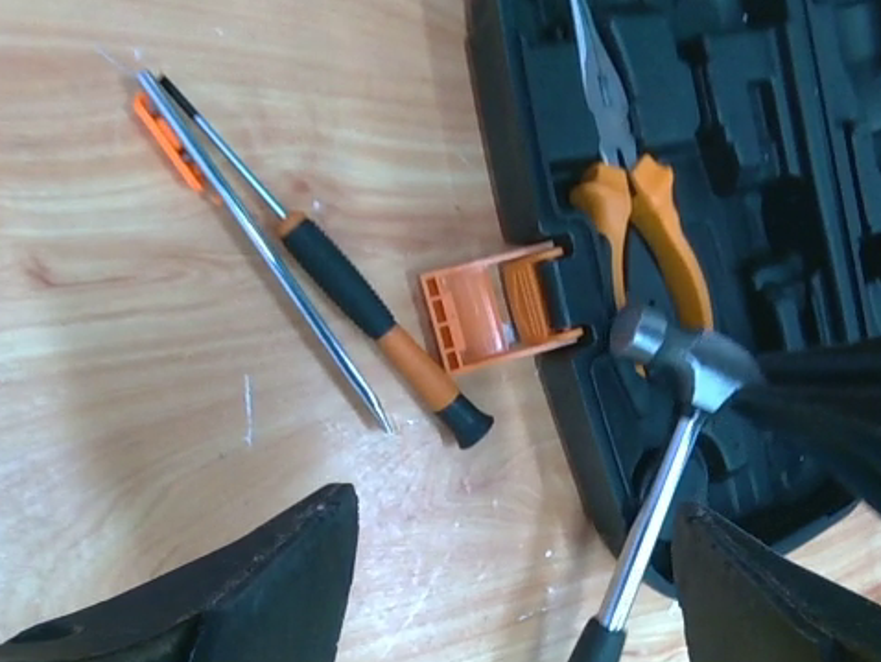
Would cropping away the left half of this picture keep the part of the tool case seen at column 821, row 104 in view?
yes
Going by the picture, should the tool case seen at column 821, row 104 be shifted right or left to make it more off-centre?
right
